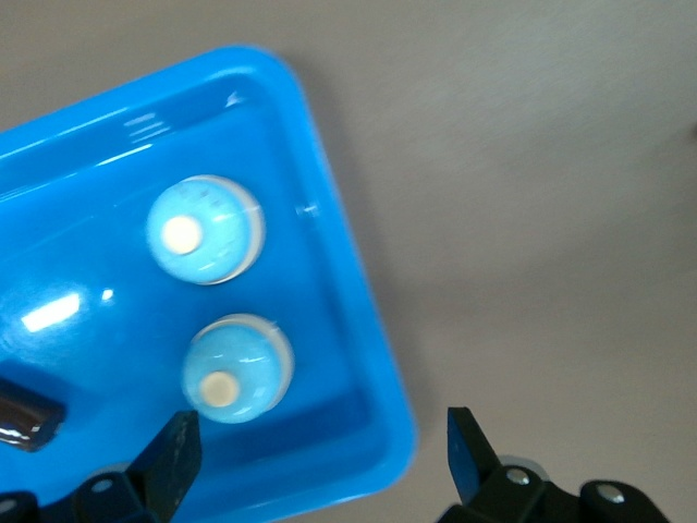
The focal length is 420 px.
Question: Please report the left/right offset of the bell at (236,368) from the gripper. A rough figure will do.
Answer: Probably 52 mm left.

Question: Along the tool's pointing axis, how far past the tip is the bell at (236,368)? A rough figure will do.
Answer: Looks like 71 mm.

